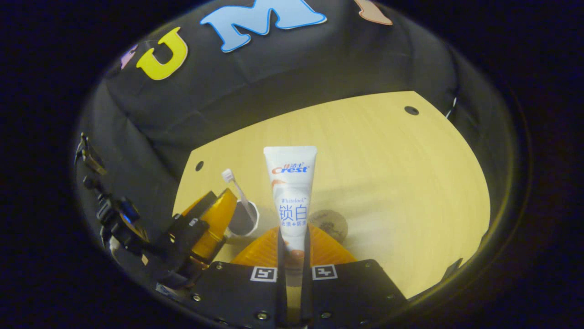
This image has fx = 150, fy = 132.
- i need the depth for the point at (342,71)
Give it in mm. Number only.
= 332
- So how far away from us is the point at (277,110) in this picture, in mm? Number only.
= 515
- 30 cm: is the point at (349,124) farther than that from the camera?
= Yes.
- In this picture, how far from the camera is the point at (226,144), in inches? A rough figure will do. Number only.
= 22
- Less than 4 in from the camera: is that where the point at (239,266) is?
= Yes.
